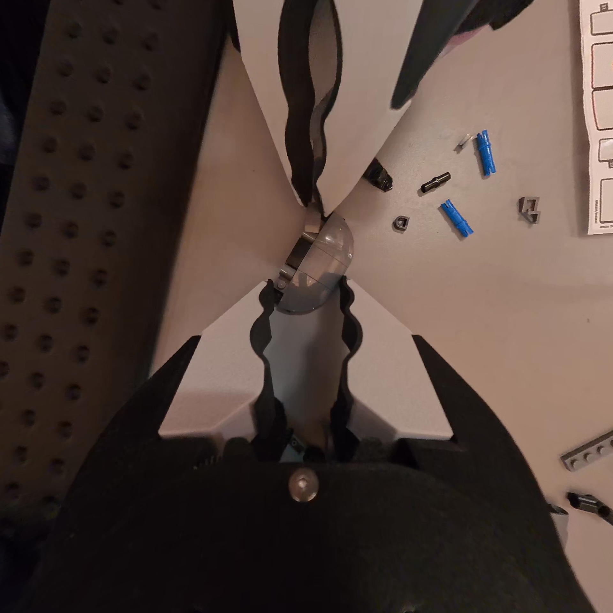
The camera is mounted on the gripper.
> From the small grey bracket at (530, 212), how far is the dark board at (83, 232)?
Around 25.0 cm, point to point.
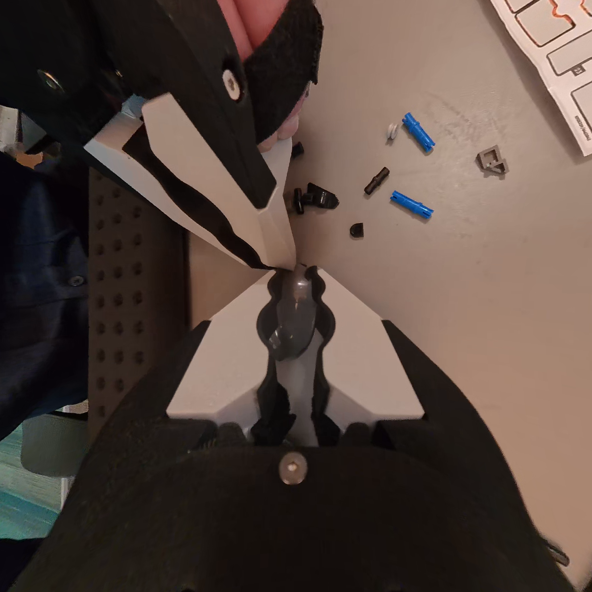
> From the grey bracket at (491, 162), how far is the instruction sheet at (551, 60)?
Around 4.8 cm, point to point.
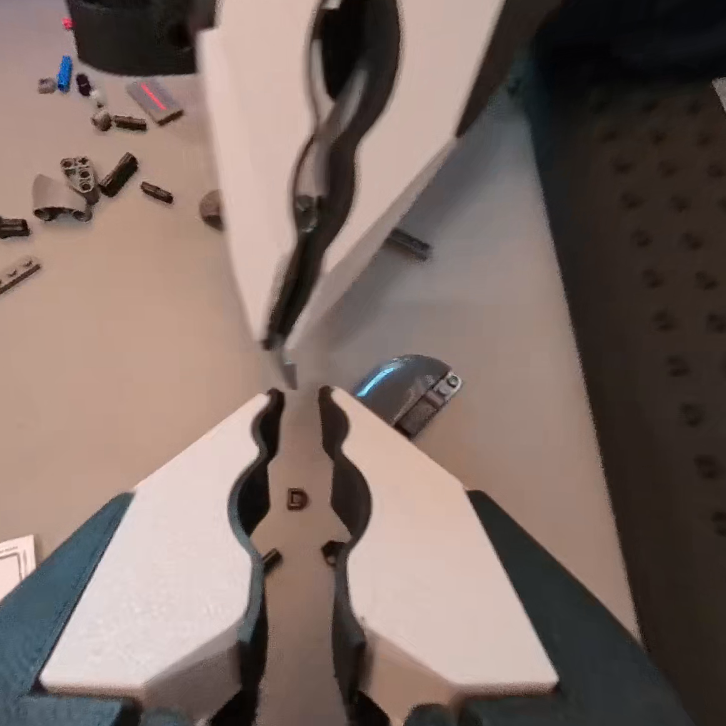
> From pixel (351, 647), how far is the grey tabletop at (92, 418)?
Around 17.5 cm, point to point.
